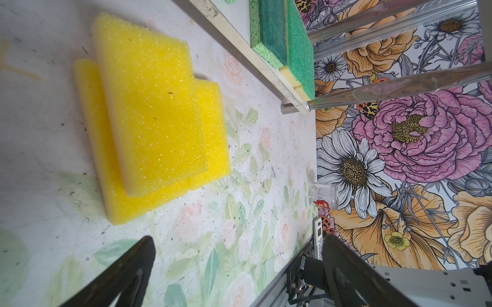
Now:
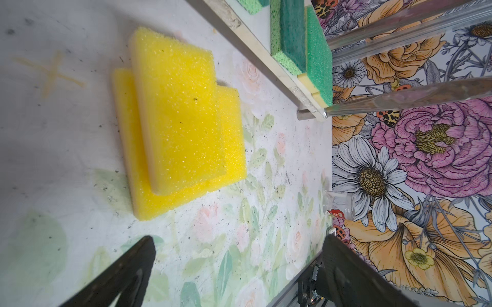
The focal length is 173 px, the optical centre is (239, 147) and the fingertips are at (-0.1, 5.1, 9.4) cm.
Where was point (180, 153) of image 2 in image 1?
[155, 151]
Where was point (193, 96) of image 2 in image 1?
[168, 90]
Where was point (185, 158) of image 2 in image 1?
[161, 156]
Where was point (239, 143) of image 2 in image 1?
[222, 138]
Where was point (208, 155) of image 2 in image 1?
[187, 152]
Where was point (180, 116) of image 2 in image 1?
[154, 111]
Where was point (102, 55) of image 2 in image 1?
[61, 45]
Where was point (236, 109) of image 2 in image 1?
[217, 104]
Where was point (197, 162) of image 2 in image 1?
[175, 160]
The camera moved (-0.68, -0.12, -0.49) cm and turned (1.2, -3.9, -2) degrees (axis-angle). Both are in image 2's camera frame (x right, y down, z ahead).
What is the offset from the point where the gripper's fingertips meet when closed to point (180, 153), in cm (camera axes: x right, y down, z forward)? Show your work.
Match in image 1: (155, 151)
Lens distortion: small, but non-square pixels can throw off triangulation
Depth ~ 13.9 cm
Right of the camera = (x - centre x) * depth / focal length = (180 - 239) * 13.9 / 173 = -4.7 cm
Down from the camera = (y - centre y) * depth / focal length = (153 - 147) * 13.9 / 173 = 0.5 cm
Offset = (right, down, depth) - fingertips = (-4.7, 0.5, 13.9) - (-0.1, 5.1, 9.4) = (-4.6, -4.6, 4.5) cm
Would closing now pinch that exact spot? no
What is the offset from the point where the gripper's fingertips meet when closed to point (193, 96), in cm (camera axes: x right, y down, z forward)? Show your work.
Match in image 1: (168, 90)
Lens distortion: small
With the camera's turn undone = (168, 90) rotated by (-1.2, 3.9, 2) degrees = (184, 93)
Parallax in x = 184 - 193 = -9 px, too small to triangulate
Depth ~ 15.1 cm
Right of the camera ~ -4.0 cm
Down from the camera ~ -4.2 cm
Offset = (right, down, depth) - fingertips = (-4.0, -4.2, 15.1) - (-0.1, 5.1, 9.4) = (-3.9, -9.3, 5.7) cm
Would closing now pinch that exact spot? no
